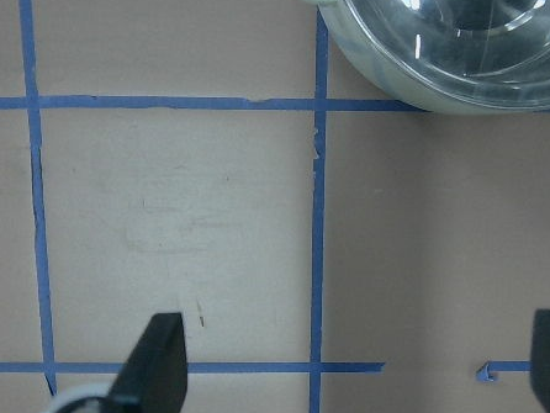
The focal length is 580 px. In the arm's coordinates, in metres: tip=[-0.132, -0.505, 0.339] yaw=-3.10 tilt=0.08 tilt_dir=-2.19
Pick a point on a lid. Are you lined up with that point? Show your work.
Lid: pixel (498, 25)
Going straight down, the gripper lands at: (318, 176)
Error right in the picture ≈ 0.134 m
Error up in the picture ≈ 0.118 m
Picture right, in the arm's axes = (cos(yaw), sin(yaw)) = (cos(-3.10), sin(-3.10)) = (-0.999, -0.042)
Picture up, in the arm's axes = (-sin(yaw), cos(yaw)) = (0.042, -0.999)
Move = error right · picture right + error up · picture up = 0.134 · (-0.999, -0.042) + 0.118 · (0.042, -0.999) = (-0.129, -0.124) m
Target = tip + move = (-0.132, -0.505) + (-0.129, -0.124) = (-0.261, -0.629) m
Length of the move = √((-0.129)² + (-0.124)²) = 0.179 m
Lined up (within 0.02 m)? 0.179 ≥ 0.02, so no
